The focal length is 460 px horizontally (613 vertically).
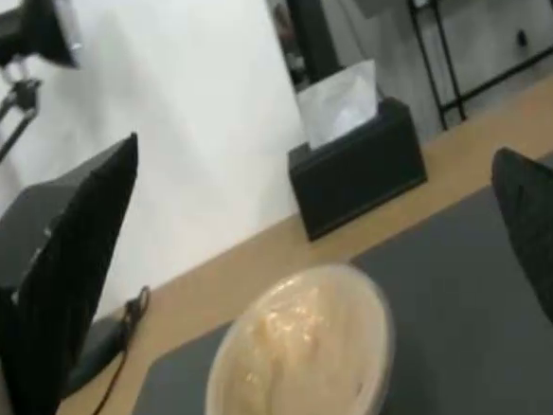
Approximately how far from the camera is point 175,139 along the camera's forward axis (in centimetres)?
84.6

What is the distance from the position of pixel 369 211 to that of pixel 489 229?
0.686 feet

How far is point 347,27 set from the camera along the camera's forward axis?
2700 mm

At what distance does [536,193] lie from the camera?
0.104 m

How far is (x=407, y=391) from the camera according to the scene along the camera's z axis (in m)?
0.390

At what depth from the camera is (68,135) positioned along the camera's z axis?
0.849 m

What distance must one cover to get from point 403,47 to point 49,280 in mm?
2852

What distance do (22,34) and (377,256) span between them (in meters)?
0.550

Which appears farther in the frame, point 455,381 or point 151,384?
point 151,384

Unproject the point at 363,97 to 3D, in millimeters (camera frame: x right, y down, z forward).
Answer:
(138, -132, 729)

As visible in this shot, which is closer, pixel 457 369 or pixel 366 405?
pixel 366 405

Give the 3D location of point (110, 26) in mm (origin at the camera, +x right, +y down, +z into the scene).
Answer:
(-297, -244, 811)

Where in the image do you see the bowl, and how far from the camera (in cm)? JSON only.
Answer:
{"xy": [302, 367], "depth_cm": 42.1}

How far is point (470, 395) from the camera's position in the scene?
0.357 meters

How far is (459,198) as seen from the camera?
60.5cm

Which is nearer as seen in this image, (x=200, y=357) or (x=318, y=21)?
(x=200, y=357)

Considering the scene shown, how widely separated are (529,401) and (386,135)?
396mm

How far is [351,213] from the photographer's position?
702 mm
